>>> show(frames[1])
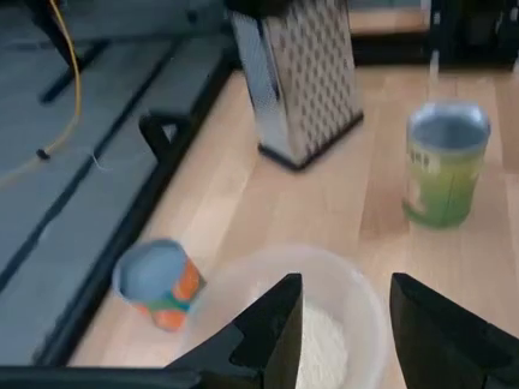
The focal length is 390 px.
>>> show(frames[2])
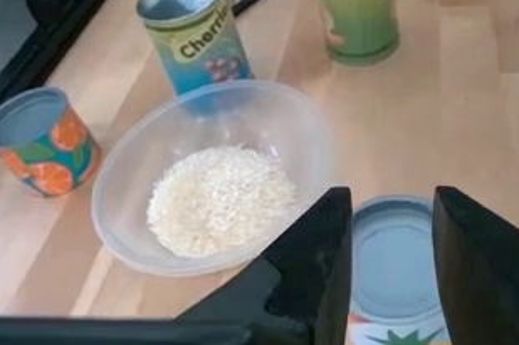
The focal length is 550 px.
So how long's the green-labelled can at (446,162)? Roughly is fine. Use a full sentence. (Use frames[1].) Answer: The real-world length of the green-labelled can at (446,162) comes to approximately 114 mm.
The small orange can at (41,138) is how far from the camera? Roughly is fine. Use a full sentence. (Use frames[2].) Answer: The camera sees the small orange can at (41,138) at a depth of 388 mm.
